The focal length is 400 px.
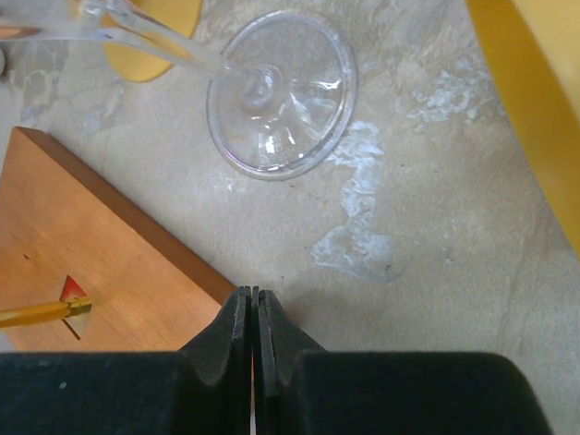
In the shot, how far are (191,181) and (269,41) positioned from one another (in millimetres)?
71

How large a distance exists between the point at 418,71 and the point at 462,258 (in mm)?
64

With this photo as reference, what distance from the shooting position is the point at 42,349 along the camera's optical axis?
217 mm

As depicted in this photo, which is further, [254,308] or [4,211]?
[4,211]

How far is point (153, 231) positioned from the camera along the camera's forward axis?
0.613ft

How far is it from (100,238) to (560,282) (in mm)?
186

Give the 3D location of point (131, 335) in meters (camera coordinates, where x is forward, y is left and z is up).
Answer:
(0.179, 0.073, -0.055)

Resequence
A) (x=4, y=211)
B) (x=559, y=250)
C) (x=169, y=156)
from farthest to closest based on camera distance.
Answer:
1. (x=4, y=211)
2. (x=169, y=156)
3. (x=559, y=250)

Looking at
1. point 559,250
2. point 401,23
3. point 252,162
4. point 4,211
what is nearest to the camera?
point 559,250

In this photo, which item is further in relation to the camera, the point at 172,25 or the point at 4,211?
the point at 4,211

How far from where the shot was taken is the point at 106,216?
0.619 feet

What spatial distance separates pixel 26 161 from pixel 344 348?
0.684 ft

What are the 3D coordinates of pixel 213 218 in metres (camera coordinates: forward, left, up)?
(0.182, 0.035, 0.000)

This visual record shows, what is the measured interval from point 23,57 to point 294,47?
0.221 meters

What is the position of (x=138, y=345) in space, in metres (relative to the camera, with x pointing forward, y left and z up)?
(0.177, 0.070, -0.059)

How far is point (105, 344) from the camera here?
0.619 feet

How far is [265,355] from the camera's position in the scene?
85mm

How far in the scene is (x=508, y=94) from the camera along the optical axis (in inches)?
4.67

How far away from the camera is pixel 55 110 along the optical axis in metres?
0.246

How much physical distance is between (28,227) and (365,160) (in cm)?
19.9

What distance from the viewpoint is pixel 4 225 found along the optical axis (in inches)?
9.37

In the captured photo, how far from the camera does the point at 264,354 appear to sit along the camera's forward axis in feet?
0.281

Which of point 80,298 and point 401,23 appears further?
point 80,298
